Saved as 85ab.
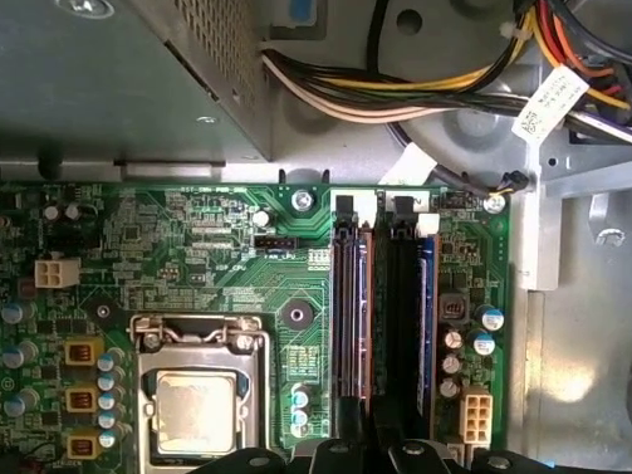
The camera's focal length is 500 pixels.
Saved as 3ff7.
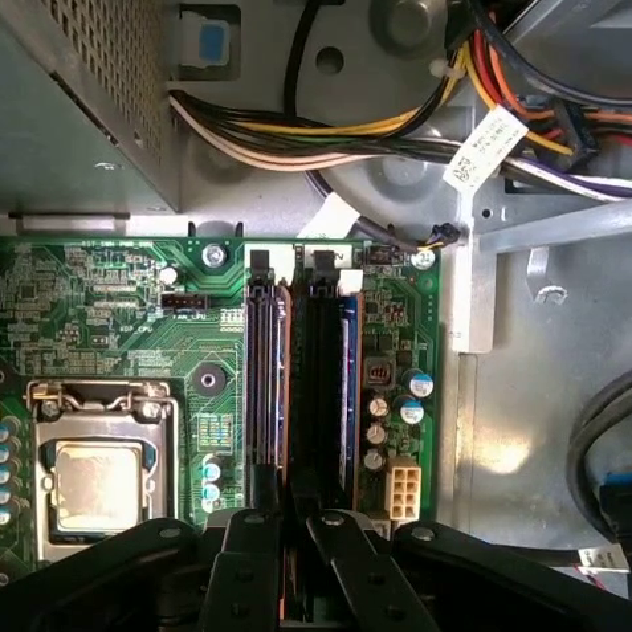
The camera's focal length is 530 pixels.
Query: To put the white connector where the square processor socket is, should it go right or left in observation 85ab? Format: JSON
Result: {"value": "right"}
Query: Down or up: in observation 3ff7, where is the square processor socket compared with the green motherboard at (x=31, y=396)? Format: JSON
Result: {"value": "down"}
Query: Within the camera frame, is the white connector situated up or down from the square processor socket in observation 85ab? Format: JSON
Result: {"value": "up"}
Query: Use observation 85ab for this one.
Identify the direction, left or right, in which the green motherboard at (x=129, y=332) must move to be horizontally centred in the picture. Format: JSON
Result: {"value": "right"}
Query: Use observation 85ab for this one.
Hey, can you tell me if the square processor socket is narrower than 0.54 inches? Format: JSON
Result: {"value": false}
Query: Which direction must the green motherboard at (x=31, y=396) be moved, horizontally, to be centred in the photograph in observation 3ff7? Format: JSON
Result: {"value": "right"}
